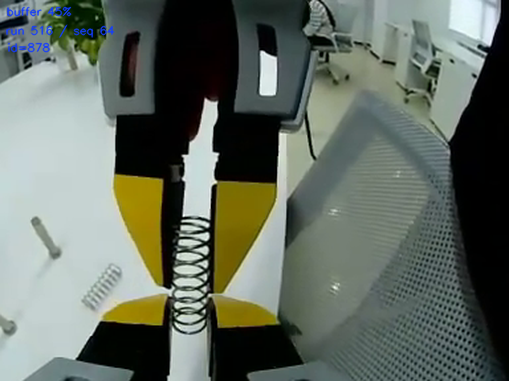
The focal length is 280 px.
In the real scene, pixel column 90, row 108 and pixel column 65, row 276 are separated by 45.1 cm, point to point.
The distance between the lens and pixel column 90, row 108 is 53.9 cm.
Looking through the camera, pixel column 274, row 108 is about 9.1 cm away.
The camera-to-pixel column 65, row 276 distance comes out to 23.4 cm.
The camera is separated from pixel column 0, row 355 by 14.7 cm.
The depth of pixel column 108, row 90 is 8.9 cm.
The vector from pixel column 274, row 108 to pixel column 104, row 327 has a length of 8.9 cm.
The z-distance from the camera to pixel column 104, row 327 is 6.9 cm.
